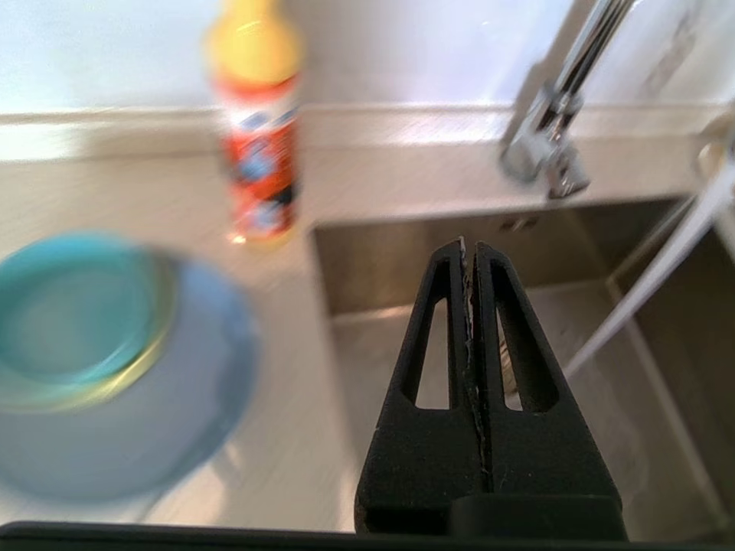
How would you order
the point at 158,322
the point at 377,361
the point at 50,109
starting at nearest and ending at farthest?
the point at 158,322, the point at 50,109, the point at 377,361

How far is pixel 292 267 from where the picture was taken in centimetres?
47.1

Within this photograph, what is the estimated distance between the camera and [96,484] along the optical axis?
0.350 meters

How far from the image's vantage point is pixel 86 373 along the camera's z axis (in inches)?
12.95

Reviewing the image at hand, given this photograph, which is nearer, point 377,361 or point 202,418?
point 202,418

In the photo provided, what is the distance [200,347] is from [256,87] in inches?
8.03

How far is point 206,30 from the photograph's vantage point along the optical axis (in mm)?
423

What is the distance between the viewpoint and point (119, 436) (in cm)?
36.8

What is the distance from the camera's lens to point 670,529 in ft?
2.013

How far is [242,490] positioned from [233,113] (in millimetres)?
264

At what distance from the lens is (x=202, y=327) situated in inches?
16.39

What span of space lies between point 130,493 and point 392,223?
330 millimetres

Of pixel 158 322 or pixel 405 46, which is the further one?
pixel 405 46

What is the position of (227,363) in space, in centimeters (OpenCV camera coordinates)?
(-10.8, 6.9, 40.2)

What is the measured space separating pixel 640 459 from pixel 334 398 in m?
0.496

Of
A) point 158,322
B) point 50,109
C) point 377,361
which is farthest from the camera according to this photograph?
point 377,361

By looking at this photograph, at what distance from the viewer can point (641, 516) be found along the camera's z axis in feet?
2.029

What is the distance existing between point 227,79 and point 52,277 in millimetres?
187

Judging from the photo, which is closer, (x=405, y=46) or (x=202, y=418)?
(x=202, y=418)

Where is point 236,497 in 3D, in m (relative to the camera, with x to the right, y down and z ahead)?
(-0.092, 0.158, 0.363)

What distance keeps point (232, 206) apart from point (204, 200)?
2.6 cm

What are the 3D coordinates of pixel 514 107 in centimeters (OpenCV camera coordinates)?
(17.0, -19.4, 56.6)

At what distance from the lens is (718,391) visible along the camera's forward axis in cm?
62.1
